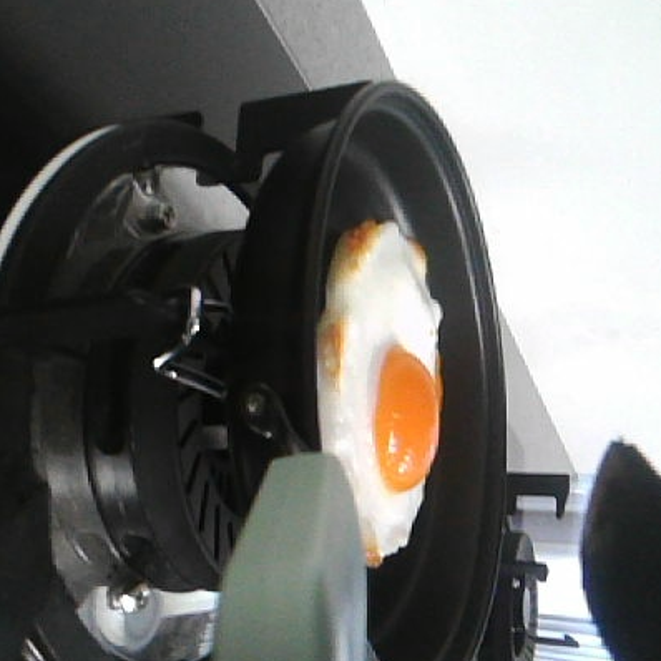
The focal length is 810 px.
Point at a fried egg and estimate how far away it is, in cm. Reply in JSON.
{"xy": [379, 361], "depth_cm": 24.3}
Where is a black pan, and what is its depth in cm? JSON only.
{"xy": [382, 163], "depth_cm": 26.0}
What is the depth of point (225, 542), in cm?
22.7
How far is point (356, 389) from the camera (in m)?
0.224
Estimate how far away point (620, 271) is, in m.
0.669
